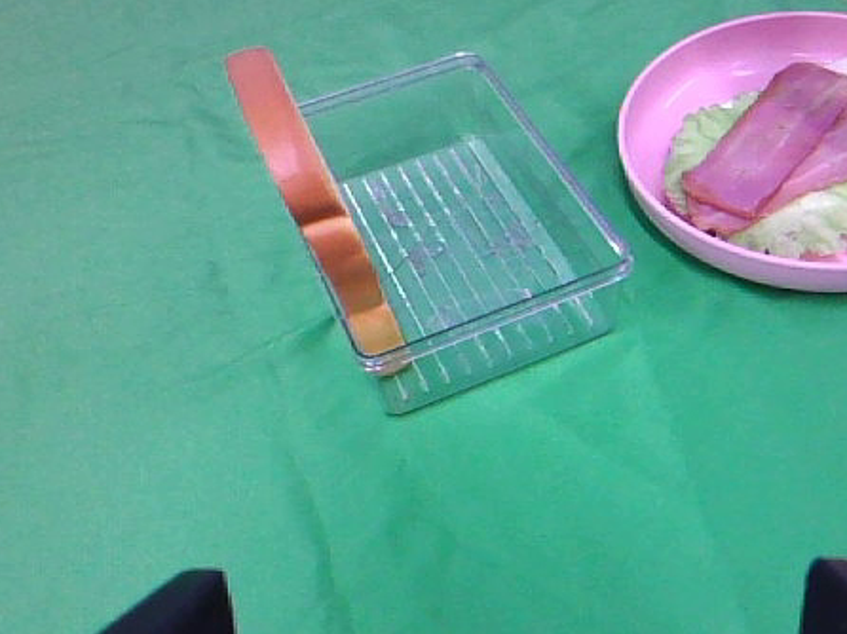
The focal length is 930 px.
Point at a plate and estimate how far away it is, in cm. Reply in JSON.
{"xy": [730, 59], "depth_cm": 56.0}
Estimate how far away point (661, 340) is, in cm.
45.5
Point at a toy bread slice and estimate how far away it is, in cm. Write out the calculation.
Location: (299, 169)
Edges: (291, 212), (337, 190)
Span in the image = sqrt((337 - 291)**2 + (212 - 190)**2) = 51 px
Physical span ~ 2.0 cm
Depth = focal length * physical span / span in the image = 930 * 2.0 / 51 = 36.5 cm
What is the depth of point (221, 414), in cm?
44.5
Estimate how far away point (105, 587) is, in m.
0.395
